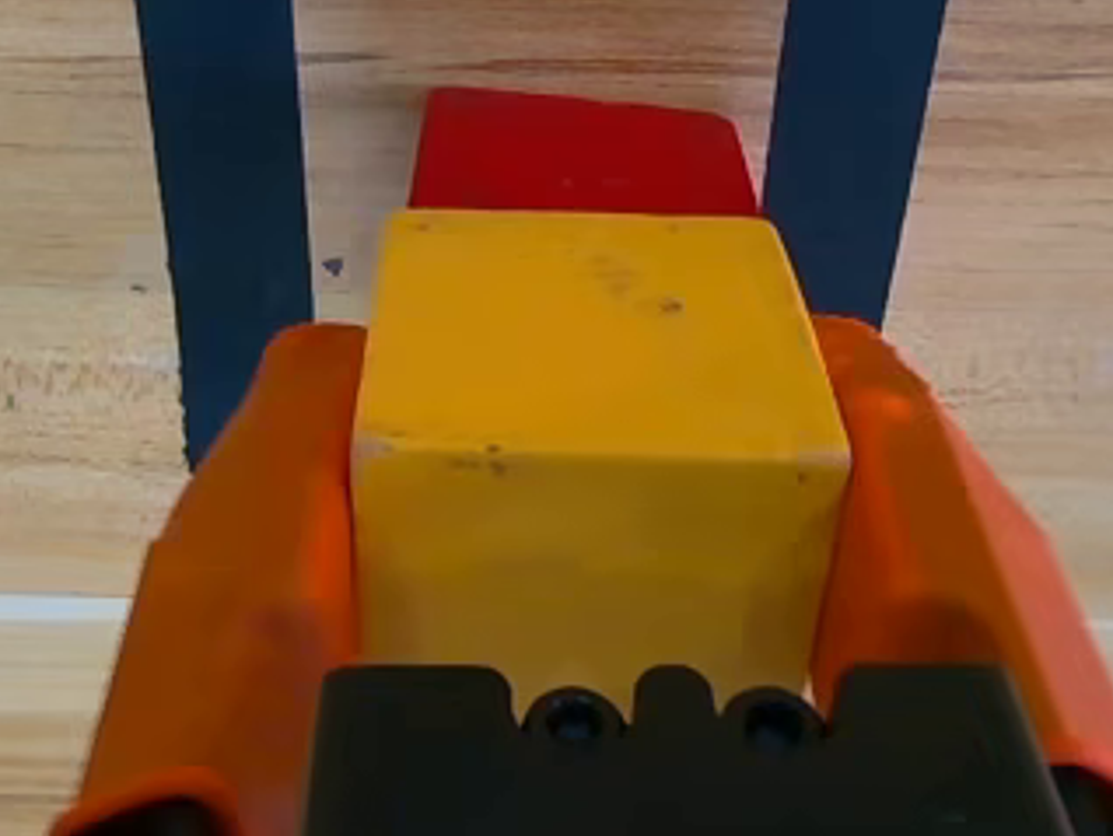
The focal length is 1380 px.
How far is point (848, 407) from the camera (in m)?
0.123
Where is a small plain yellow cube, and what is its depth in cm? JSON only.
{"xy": [596, 414], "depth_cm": 11.7}
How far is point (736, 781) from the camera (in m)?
0.076
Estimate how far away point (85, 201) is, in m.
0.187
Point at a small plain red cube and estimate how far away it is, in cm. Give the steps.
Location: (586, 155)
Edge pixels: (422, 147), (744, 155)
Size in pixels = √((744 − 422)² + (155 − 147)²) = 322 px
Physical size ≈ 4.1 cm
Depth = focal length × physical size ÷ size in pixels = 1380 × 4.1 ÷ 322 = 17.6 cm
